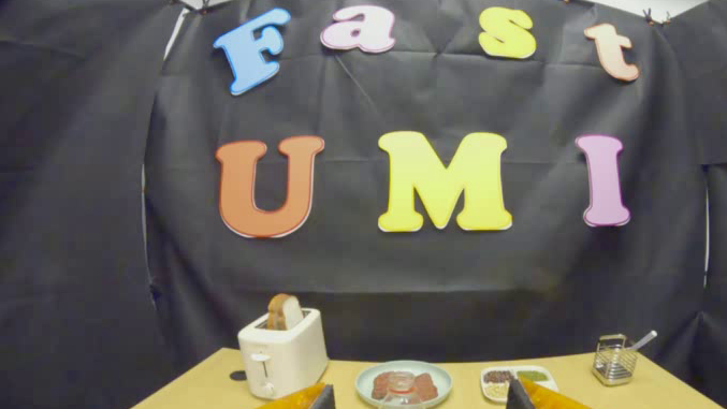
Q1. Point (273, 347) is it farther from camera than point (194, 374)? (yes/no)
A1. no

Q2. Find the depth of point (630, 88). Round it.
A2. 0.86m or so.

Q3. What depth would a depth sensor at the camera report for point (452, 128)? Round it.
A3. About 0.94m from the camera.

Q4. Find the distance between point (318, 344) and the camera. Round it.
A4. Estimated at 0.73m.

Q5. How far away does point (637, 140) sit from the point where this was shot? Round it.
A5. The camera is 0.83m from point (637, 140).

